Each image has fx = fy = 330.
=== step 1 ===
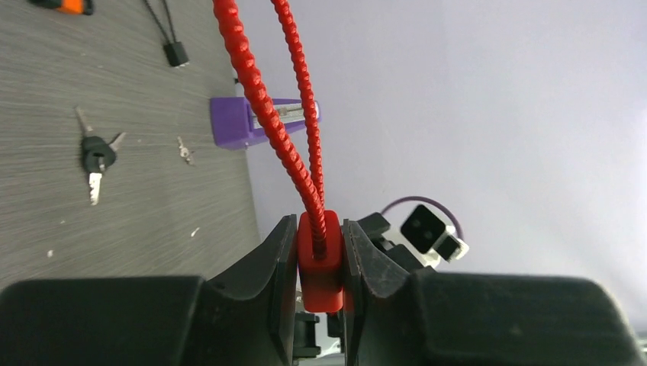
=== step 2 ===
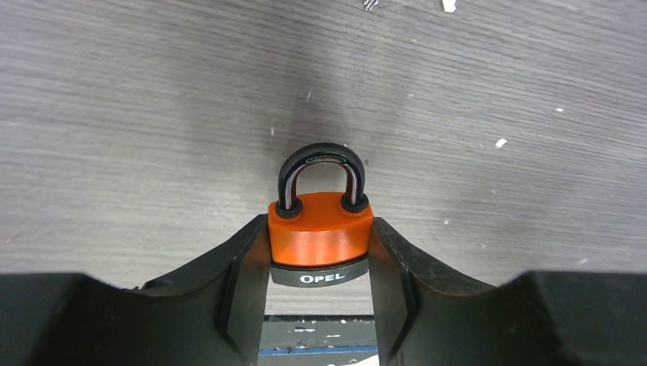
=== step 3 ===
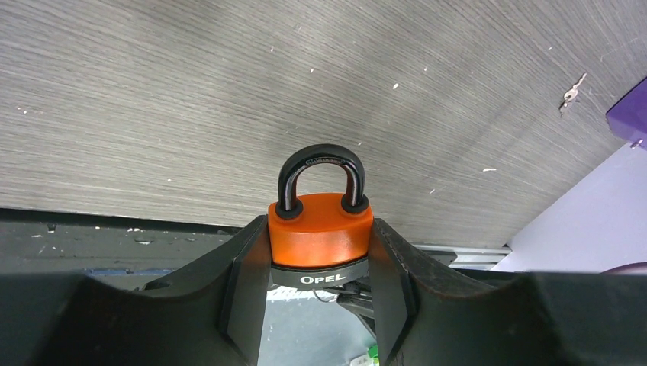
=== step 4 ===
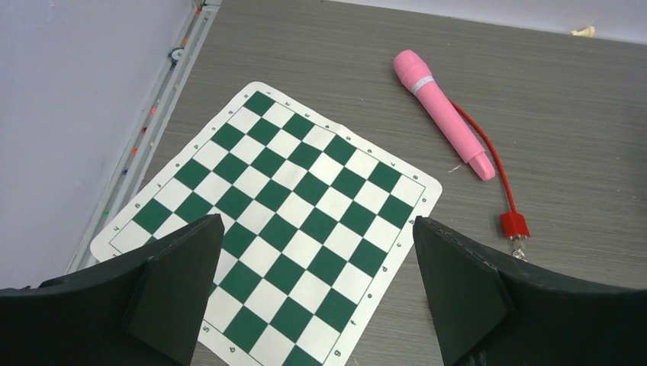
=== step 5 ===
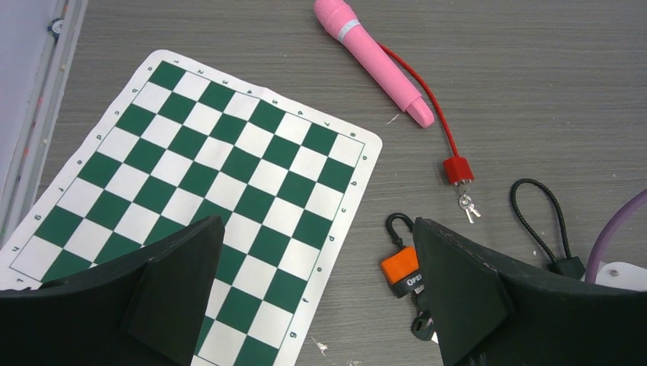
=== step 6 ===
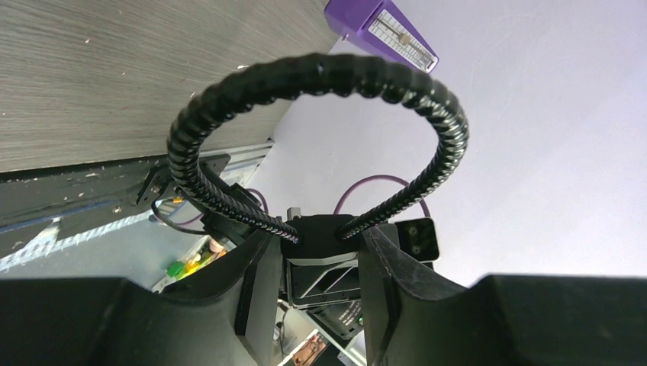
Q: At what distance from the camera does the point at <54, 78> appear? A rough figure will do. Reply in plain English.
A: Depth: 25 centimetres.
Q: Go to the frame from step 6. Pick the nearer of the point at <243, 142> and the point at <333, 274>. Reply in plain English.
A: The closer one is the point at <333, 274>.
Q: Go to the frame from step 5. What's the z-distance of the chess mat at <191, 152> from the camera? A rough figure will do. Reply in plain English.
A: 40 centimetres from the camera.
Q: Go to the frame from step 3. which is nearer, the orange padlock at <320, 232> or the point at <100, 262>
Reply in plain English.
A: The orange padlock at <320, 232>, I think.
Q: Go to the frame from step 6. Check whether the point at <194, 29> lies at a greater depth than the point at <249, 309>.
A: yes
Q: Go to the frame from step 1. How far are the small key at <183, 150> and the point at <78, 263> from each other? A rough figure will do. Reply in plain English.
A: They're about 24 centimetres apart.
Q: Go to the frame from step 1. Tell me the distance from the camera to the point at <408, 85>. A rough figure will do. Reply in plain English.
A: About 77 centimetres.
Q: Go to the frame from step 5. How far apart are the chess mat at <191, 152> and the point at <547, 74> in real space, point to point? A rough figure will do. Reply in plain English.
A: Straight line: 52 centimetres.
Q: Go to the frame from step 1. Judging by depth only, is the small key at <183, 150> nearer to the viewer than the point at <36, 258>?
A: no
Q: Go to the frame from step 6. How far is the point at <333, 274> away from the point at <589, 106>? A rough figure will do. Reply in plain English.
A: The distance is about 70 centimetres.
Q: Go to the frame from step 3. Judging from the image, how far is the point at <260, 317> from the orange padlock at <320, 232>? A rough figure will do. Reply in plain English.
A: Somewhere around 4 centimetres.
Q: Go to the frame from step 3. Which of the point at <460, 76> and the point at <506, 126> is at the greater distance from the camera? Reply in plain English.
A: Looks like the point at <506, 126>.
